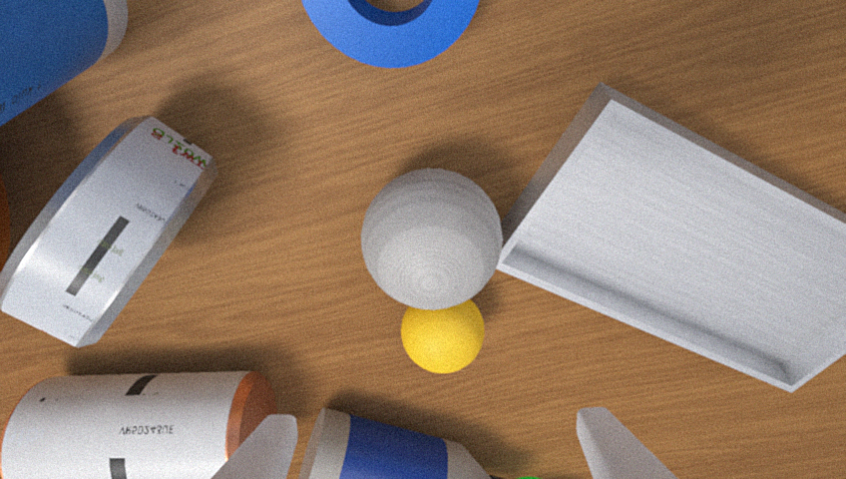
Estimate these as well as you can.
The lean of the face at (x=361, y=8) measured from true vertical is 0 degrees.
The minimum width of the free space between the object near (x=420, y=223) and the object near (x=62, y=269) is 57 mm.
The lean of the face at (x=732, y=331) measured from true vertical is 90 degrees.
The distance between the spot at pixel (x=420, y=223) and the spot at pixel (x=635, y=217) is 106 mm.
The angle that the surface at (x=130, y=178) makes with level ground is 68 degrees.
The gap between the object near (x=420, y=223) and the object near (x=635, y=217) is 6 mm.
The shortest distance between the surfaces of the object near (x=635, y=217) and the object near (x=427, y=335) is 23 mm.
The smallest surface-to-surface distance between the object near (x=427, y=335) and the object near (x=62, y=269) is 104 mm.
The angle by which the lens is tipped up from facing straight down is 36 degrees.
